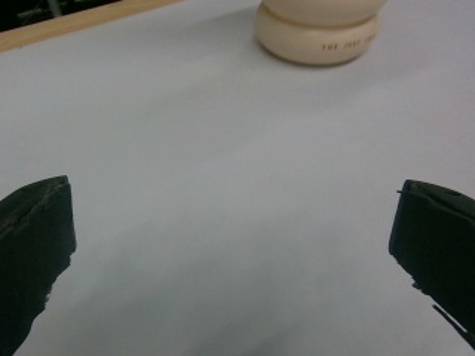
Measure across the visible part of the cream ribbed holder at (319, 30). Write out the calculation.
Real size ≈ 9.6 cm
Edge pixels: (256, 32), (376, 32)
Apparent size = 376 − 256 = 120 px
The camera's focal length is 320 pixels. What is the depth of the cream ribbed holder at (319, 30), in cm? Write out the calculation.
Depth = focal length × real size / apparent size = 320 × 9.6 / 120 = 25.6 cm
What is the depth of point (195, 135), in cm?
21.9
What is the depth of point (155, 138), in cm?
21.9
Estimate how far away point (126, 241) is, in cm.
16.9
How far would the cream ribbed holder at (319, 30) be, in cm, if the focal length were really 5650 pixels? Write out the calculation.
Depth = focal length × real size / apparent size = 5650 × 9.6 / 120 = 452.0 cm
